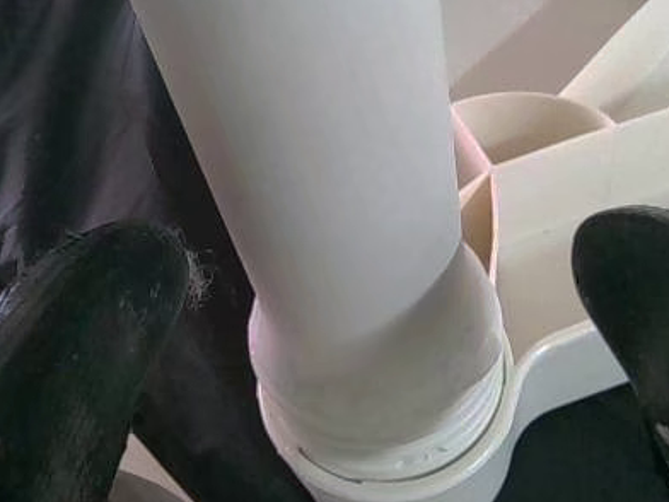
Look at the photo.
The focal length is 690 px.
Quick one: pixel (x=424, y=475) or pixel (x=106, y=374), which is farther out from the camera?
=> pixel (x=424, y=475)
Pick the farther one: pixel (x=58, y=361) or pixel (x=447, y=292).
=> pixel (x=447, y=292)
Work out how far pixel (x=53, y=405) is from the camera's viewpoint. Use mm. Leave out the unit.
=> 70
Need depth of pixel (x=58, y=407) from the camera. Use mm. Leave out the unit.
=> 71
